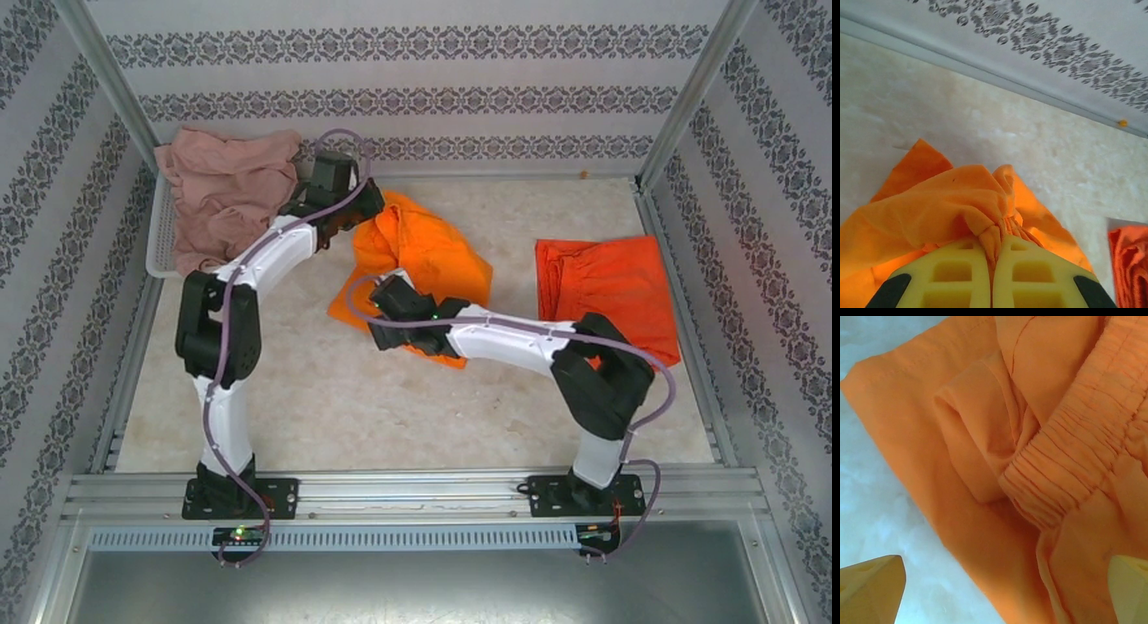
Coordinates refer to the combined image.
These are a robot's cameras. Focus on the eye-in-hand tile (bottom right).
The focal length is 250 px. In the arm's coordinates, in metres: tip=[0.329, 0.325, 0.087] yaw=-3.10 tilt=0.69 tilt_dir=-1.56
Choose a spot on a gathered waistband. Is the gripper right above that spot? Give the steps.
Gathered waistband: at (1082, 464)
Where the gripper would land: (1003, 556)
Error right in the image ≈ 0.042 m
Error up in the image ≈ 0.048 m
Image right, in the arm's axes = (cos(yaw), sin(yaw)) = (cos(-3.10), sin(-3.10)) = (-0.999, -0.042)
Image up, in the arm's axes = (-sin(yaw), cos(yaw)) = (0.042, -0.999)
Move = error right * image right + error up * image up = 0.042 * (-0.999, -0.042) + 0.048 * (0.042, -0.999) = (-0.040, -0.050) m
Goal = tip + move = (0.329, 0.325) + (-0.040, -0.050) = (0.289, 0.275) m
Length of the move = sqrt((-0.040)^2 + (-0.050)^2) = 0.064 m
Lined up (within 0.02 m)? 0.064 >= 0.02, so no
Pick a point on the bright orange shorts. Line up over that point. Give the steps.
Bright orange shorts: at (986, 406)
Where the gripper would land: (1003, 556)
Error right in the image ≈ -0.010 m
Error up in the image ≈ 0.088 m
Image right, in the arm's axes = (cos(yaw), sin(yaw)) = (cos(-3.10), sin(-3.10)) = (-0.999, -0.042)
Image up, in the arm's axes = (-sin(yaw), cos(yaw)) = (0.042, -0.999)
Move = error right * image right + error up * image up = -0.010 * (-0.999, -0.042) + 0.088 * (0.042, -0.999) = (0.014, -0.087) m
Goal = tip + move = (0.329, 0.325) + (0.014, -0.087) = (0.343, 0.238) m
Length of the move = sqrt(0.014^2 + (-0.087)^2) = 0.088 m
Lined up before moving (within 0.02 m)? 0.088 >= 0.02, so no
